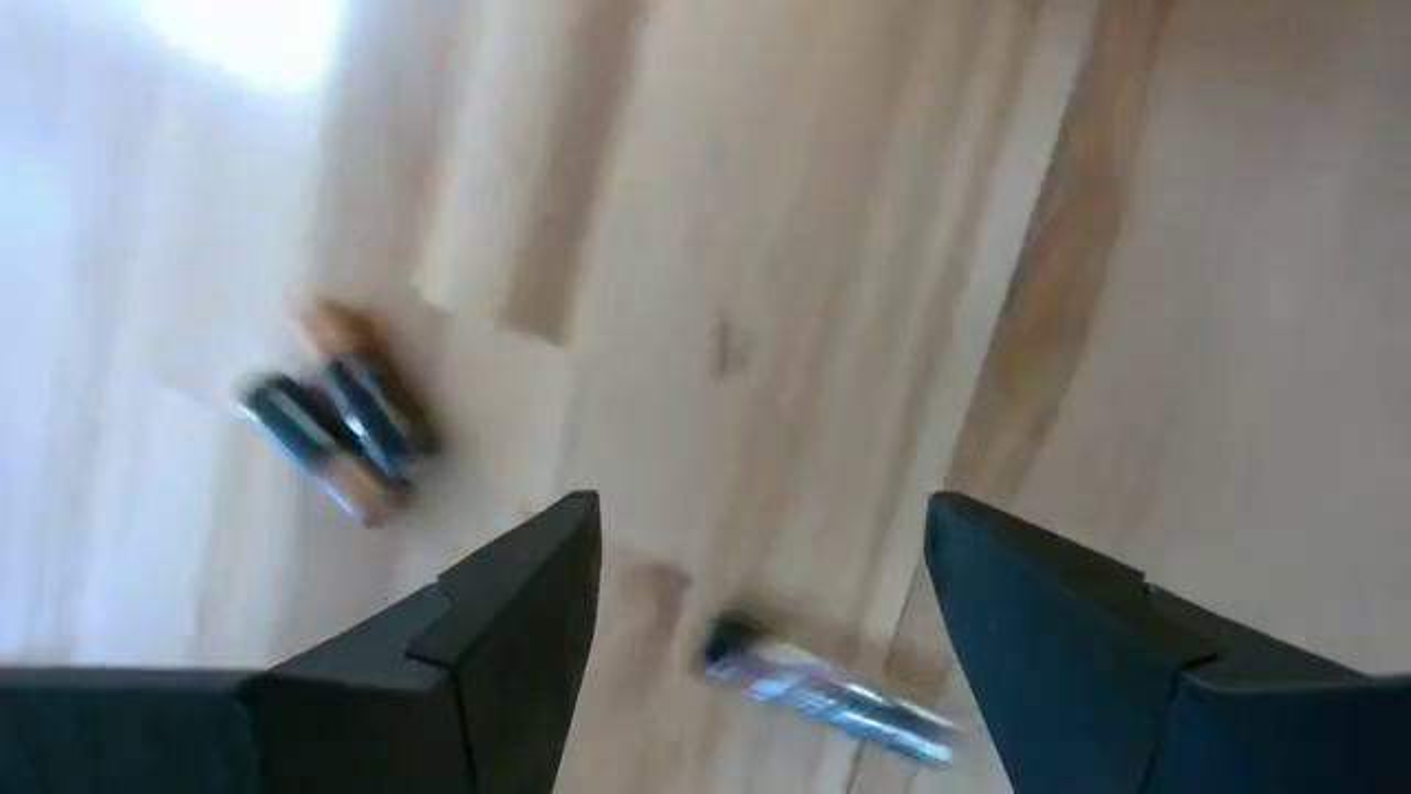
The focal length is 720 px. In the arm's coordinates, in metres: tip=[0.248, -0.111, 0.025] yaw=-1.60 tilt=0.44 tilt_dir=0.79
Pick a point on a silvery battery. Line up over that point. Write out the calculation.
Silvery battery: pixel (827, 695)
Going straight down, the gripper lands at: (823, 486)
Offset right in the image ~ 0.001 m
Offset up in the image ~ -0.045 m
Image right, in the arm's axes = (cos(yaw), sin(yaw)) = (cos(-1.60), sin(-1.60)) = (-0.029, -1.000)
Image up, in the arm's axes = (-sin(yaw), cos(yaw)) = (1.000, -0.029)
Move = offset right * image right + offset up * image up = 0.001 * (-0.029, -1.000) + (-0.045) * (1.000, -0.029) = (-0.045, 0.000) m
Goal = tip + move = (0.248, -0.111) + (-0.045, 0.000) = (0.203, -0.111) m
Length of the move = sqrt((-0.045)**2 + 0.000**2) = 0.045 m
Lined up already (within 0.02 m)? 0.045 >= 0.02, so no
